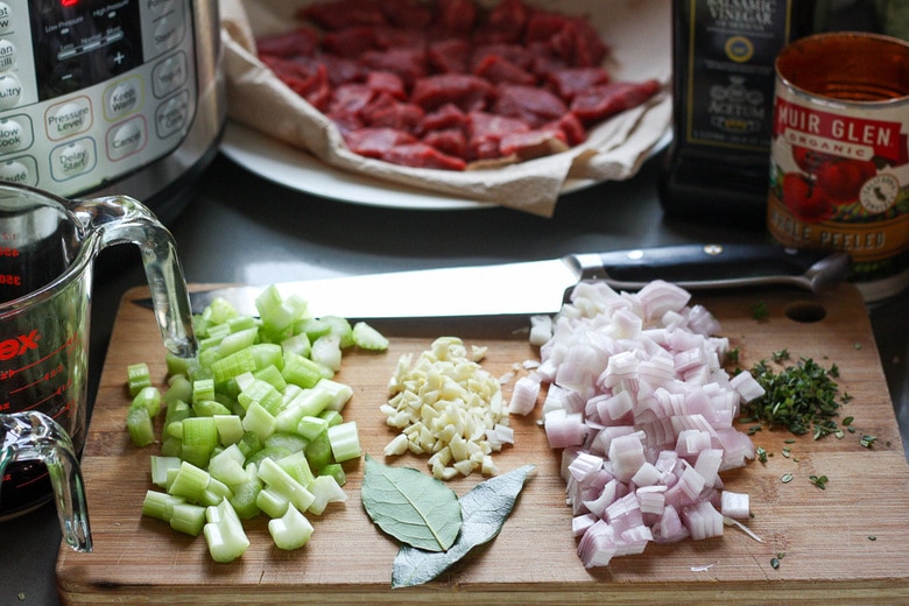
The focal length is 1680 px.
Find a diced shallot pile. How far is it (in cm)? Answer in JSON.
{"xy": [640, 416], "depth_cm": 71.7}
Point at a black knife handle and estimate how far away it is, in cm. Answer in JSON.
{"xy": [716, 267], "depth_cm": 79.9}
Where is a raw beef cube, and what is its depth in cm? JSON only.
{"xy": [612, 99], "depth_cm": 93.8}
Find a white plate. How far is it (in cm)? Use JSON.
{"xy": [346, 183], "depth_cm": 88.4}
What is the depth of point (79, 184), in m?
0.764
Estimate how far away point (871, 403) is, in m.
0.746
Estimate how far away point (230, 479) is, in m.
0.698
